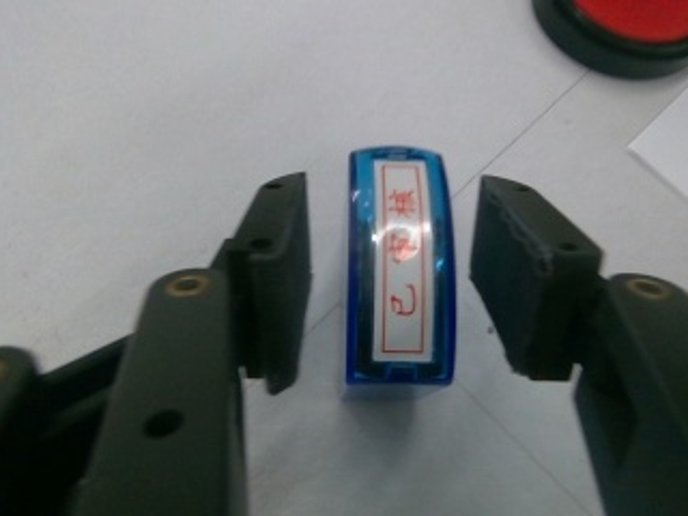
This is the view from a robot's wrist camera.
- closest between the blue stamp near (400, 282) and pixel (676, 162): the blue stamp near (400, 282)
- pixel (471, 220) → the blue stamp near (400, 282) length: 7.3 cm
- pixel (127, 293) farther than pixel (443, 259) by: 5.3 cm
- pixel (175, 63) depth (from camera): 16.5 cm
- 3D distance between pixel (676, 162) and pixel (175, 63): 17.8 cm
- closer to viewer pixel (400, 134) vs pixel (226, 314): pixel (226, 314)
